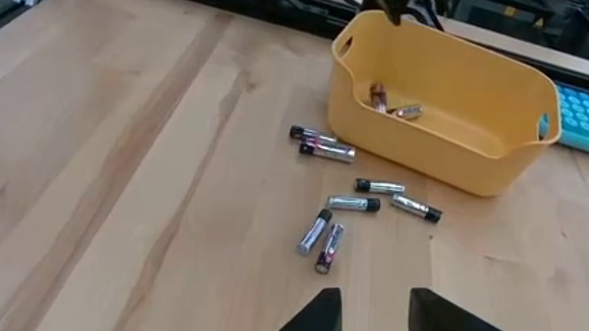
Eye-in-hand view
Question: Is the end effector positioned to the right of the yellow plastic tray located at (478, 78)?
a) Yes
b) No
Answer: b)

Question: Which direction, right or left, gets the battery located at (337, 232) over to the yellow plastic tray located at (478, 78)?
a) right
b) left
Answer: a)

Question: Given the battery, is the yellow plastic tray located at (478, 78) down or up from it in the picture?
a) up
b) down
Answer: a)

